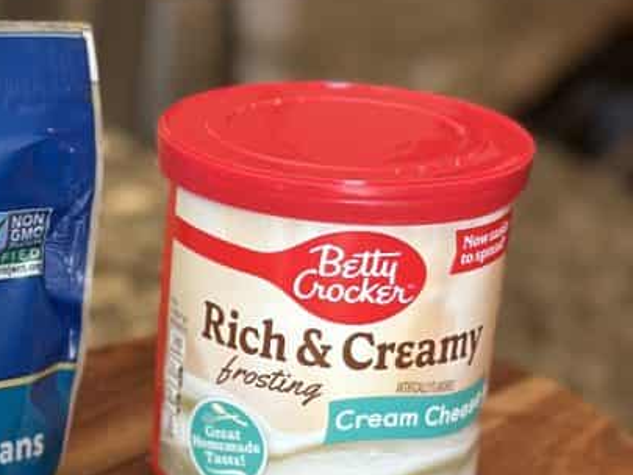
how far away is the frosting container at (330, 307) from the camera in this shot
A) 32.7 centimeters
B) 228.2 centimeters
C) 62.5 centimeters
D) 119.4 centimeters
C
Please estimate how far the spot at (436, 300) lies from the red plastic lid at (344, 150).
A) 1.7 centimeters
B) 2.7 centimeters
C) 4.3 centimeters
C
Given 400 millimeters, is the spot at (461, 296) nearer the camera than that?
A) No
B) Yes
A
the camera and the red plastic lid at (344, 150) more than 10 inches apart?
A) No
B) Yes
B
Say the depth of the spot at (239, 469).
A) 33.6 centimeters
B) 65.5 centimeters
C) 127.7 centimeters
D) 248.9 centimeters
B
